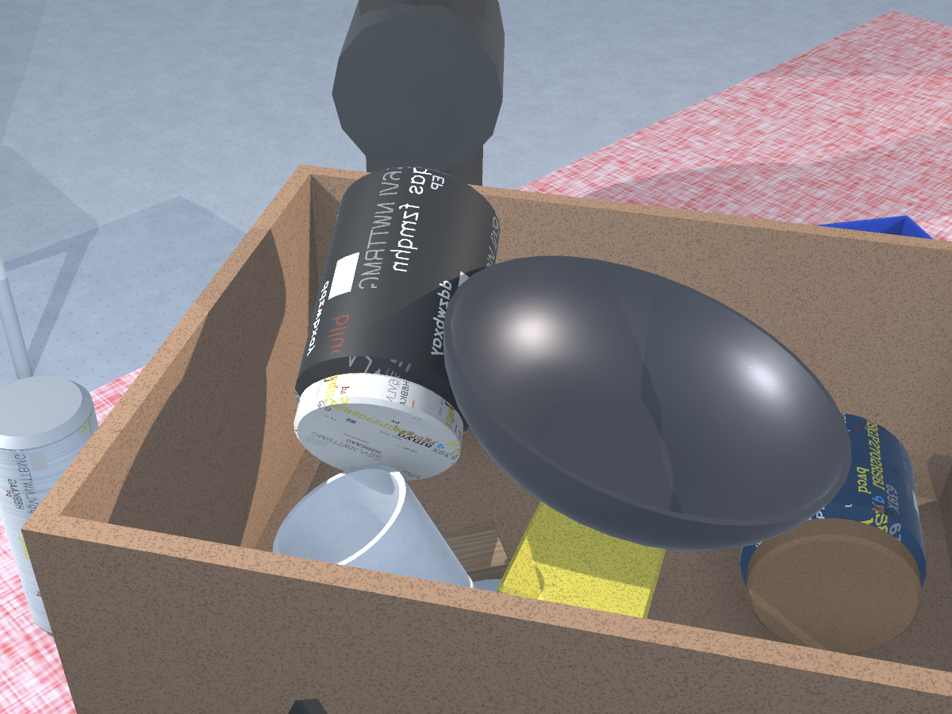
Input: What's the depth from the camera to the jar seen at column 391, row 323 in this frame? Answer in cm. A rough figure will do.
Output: 49 cm
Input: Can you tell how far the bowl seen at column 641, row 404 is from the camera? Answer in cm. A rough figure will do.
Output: 54 cm
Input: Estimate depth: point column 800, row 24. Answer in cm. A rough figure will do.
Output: 370 cm
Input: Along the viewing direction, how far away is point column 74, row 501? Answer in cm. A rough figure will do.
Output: 42 cm
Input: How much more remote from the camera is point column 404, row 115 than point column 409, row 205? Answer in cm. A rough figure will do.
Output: 18 cm
